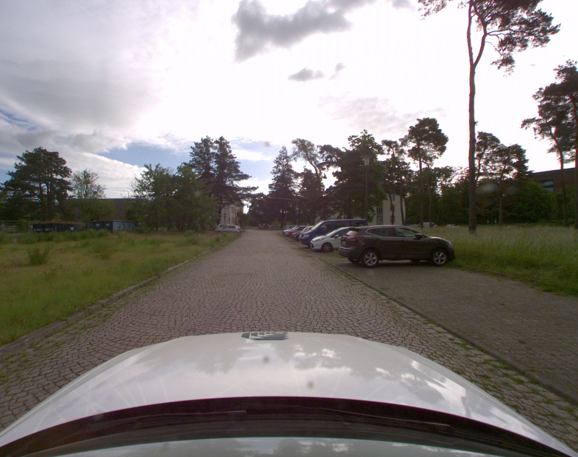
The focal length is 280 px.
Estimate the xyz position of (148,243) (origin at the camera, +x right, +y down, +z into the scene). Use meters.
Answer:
(-10.23, 1.09, 19.57)

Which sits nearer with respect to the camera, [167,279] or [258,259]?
[167,279]

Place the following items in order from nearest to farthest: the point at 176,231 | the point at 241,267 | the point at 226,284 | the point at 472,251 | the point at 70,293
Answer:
1. the point at 70,293
2. the point at 226,284
3. the point at 241,267
4. the point at 472,251
5. the point at 176,231

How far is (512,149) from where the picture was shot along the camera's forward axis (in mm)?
62150

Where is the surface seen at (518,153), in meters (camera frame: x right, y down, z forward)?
(45.67, -14.88, 61.92)

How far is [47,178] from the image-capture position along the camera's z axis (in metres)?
57.4

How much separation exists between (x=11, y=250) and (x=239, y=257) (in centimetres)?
1372

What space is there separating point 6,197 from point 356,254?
8630 cm

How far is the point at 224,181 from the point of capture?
64.0 meters

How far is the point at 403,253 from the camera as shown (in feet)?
36.5

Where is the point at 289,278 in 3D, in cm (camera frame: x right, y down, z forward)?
(-4, 141, 826)

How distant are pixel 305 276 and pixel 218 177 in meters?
52.2

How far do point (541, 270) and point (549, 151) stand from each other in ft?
157

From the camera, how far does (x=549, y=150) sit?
143 feet

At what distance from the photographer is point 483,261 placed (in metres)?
10.4

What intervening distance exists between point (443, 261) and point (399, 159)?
6135 cm

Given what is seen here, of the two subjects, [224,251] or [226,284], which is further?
[224,251]

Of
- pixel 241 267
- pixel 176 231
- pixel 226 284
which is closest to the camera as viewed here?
pixel 226 284

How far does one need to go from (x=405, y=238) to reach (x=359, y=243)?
171 cm

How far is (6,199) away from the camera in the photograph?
179 feet

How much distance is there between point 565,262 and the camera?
841 centimetres

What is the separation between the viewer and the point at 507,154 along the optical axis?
61.2 meters

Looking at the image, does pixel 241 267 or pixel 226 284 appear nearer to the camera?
pixel 226 284
